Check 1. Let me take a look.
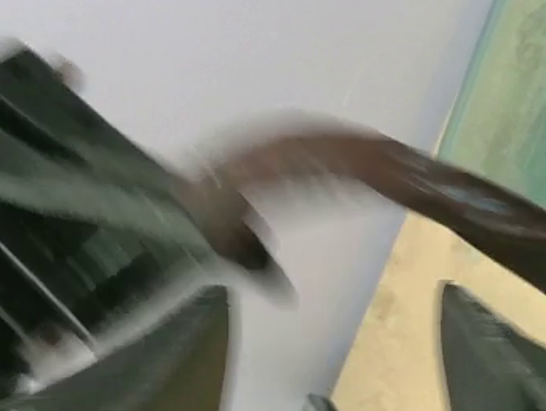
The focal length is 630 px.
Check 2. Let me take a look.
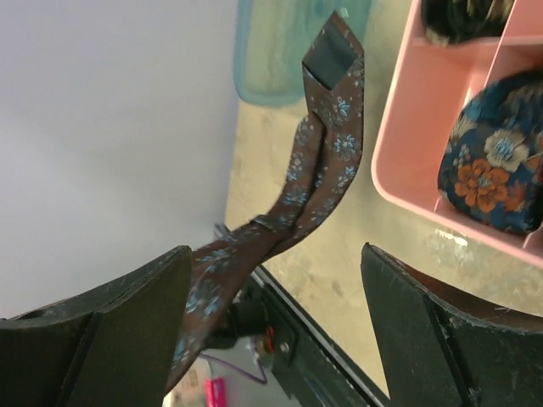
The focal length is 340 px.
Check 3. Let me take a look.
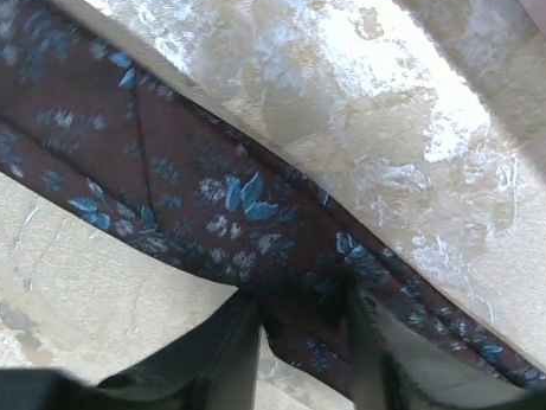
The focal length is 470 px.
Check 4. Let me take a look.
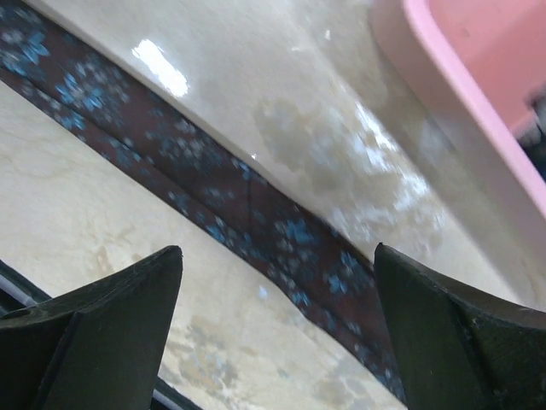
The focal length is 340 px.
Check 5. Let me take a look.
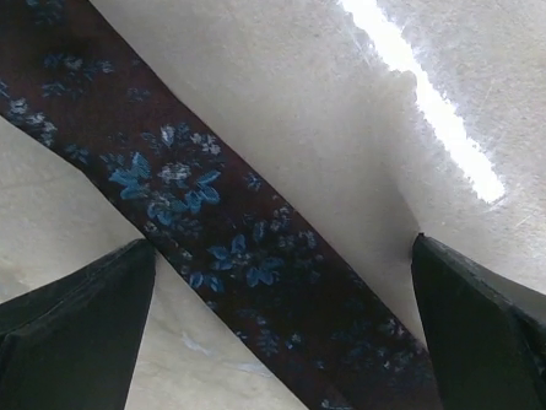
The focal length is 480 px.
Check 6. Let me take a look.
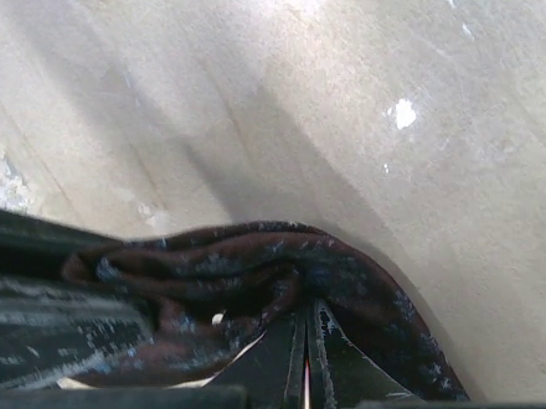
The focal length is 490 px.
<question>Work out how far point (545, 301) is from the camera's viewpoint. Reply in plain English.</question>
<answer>About 114 millimeters.</answer>
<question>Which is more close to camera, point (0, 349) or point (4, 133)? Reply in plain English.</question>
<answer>Point (0, 349) is the nearer one.</answer>
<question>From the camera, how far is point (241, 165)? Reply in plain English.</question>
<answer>Point (241, 165) sits about 154 millimeters away.</answer>
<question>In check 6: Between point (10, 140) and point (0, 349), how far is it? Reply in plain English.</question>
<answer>roughly 151 millimeters</answer>
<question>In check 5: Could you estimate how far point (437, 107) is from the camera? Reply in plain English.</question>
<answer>136 millimeters from the camera.</answer>
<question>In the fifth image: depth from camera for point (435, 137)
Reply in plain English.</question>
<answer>Estimated at 139 millimeters.</answer>
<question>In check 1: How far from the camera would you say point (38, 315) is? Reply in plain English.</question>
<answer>Maybe 219 millimeters.</answer>
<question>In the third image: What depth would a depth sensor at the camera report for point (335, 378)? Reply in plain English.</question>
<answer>It's roughly 163 millimeters from the lens.</answer>
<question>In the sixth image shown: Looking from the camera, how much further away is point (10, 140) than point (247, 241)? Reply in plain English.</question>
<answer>Estimated 94 millimeters.</answer>
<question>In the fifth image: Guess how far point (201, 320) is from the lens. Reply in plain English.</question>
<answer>Approximately 162 millimeters.</answer>
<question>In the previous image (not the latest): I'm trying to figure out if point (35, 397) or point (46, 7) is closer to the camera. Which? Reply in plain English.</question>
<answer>Pretty sure it's point (35, 397).</answer>
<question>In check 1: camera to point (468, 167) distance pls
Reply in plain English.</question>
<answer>It's 688 millimeters away.</answer>
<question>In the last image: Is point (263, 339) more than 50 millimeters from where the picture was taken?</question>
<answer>yes</answer>
